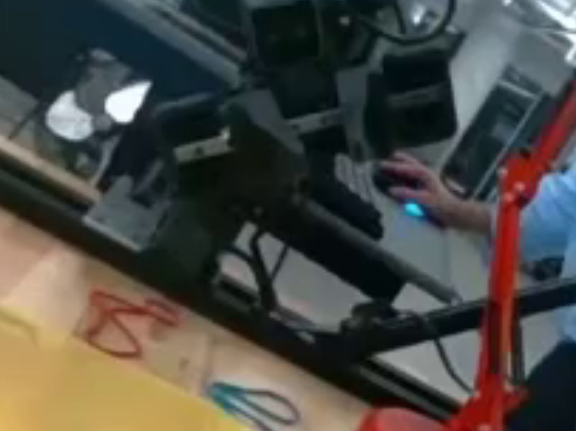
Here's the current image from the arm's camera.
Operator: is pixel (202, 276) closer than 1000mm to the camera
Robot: yes
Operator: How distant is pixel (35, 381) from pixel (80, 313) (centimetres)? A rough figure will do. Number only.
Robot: 7
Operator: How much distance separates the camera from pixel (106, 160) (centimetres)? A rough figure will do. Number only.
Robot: 67
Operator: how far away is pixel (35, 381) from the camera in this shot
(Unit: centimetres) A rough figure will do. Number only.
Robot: 39
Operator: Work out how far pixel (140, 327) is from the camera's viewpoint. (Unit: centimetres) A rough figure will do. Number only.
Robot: 48
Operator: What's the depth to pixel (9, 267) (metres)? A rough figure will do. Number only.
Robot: 0.46
